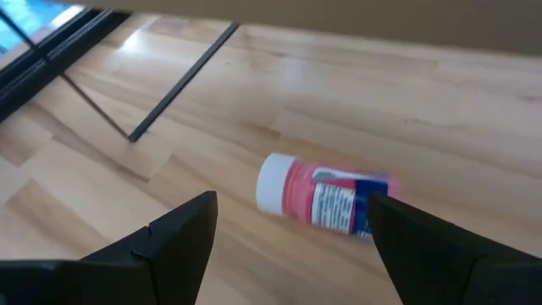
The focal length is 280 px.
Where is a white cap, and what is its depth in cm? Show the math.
Position in the image: (277, 164)
Edges: (267, 212), (279, 154)
Size in pixels = √((279 - 267)² + (212 - 154)²) = 59 px
Actual size ≈ 3.8 cm
Distance from the camera = focal length × actual size / size in pixels = 280 × 3.8 / 59 = 18.0 cm
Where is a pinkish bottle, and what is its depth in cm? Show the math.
Position in the image: (313, 191)
Edges: (318, 225), (332, 166)
Size in pixels = √((332 - 318)² + (225 - 166)²) = 61 px
Actual size ≈ 3.6 cm
Distance from the camera = focal length × actual size / size in pixels = 280 × 3.6 / 61 = 16.5 cm
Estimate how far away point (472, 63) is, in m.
0.23
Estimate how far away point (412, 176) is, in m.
0.18
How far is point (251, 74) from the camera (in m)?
0.28
